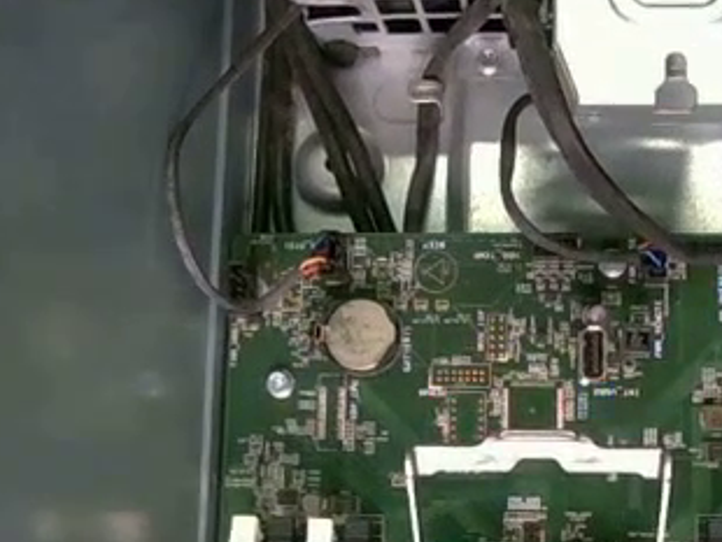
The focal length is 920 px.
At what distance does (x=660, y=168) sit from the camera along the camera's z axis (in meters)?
0.27

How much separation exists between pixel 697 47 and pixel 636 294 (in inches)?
3.58

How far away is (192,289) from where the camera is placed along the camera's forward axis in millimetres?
259

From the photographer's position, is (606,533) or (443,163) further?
(443,163)

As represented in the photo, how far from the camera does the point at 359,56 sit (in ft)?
0.98

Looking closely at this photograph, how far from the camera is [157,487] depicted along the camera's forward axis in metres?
0.24

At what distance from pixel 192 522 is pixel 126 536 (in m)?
0.04

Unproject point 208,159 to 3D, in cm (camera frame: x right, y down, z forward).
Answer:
(-4.2, -3.1, 27.0)

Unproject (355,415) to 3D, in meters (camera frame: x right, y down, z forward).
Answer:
(-0.001, 0.041, 0.264)

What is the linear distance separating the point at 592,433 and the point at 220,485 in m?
0.11

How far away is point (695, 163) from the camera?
0.881ft

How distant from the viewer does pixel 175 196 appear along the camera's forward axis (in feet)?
0.79

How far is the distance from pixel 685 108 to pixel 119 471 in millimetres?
148

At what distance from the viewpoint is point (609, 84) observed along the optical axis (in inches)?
7.13

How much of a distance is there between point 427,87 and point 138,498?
146 mm

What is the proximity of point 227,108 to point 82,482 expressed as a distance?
12.3 cm

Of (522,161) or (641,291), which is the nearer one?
(641,291)

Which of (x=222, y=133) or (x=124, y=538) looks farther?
(x=222, y=133)

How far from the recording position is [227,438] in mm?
271

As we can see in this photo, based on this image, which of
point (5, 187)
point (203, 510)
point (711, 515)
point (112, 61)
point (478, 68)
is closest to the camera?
point (5, 187)

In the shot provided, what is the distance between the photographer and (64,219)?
196 millimetres

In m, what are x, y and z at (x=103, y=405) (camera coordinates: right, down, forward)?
(-0.055, 0.030, 0.210)

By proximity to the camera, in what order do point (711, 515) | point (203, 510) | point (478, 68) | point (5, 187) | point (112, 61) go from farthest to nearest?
point (478, 68)
point (203, 510)
point (711, 515)
point (112, 61)
point (5, 187)
